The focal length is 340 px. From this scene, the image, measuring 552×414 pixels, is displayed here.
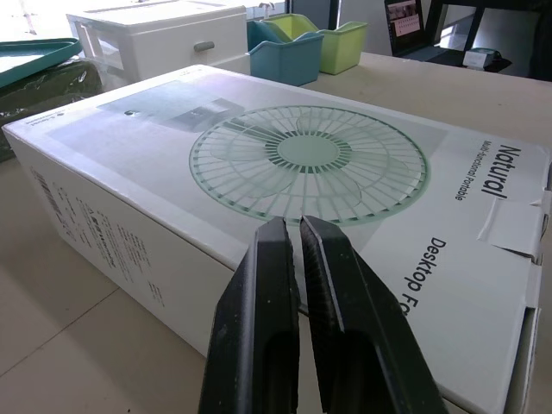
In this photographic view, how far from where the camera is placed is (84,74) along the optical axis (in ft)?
1.159

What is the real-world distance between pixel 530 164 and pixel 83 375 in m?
0.226

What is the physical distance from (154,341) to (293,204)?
4.15 inches

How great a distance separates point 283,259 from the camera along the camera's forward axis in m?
0.072

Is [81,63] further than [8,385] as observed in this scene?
Yes

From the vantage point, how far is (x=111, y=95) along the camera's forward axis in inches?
8.74

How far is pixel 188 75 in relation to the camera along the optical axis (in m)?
0.247

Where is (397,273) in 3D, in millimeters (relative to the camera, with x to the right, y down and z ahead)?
(36, 21, 103)

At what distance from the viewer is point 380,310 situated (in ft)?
0.215

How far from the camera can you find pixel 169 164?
0.151 m

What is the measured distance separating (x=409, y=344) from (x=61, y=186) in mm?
180

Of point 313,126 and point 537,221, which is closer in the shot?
point 537,221

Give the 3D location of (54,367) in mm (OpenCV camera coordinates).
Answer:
(-106, 77, 158)

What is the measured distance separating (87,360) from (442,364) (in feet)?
0.519

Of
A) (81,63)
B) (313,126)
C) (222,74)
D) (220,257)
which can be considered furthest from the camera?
(81,63)

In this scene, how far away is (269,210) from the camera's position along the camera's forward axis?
0.411 ft

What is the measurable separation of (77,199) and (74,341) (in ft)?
0.235

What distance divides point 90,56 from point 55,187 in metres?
0.252

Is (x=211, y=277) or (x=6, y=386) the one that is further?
(x=6, y=386)

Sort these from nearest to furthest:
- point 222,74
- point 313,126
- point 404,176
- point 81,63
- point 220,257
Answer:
point 220,257 → point 404,176 → point 313,126 → point 222,74 → point 81,63

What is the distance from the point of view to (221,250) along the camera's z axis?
110 mm

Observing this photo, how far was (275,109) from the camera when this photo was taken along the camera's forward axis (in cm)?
19.7

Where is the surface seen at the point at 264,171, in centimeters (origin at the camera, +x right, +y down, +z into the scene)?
(-0.6, -1.4, 14.5)
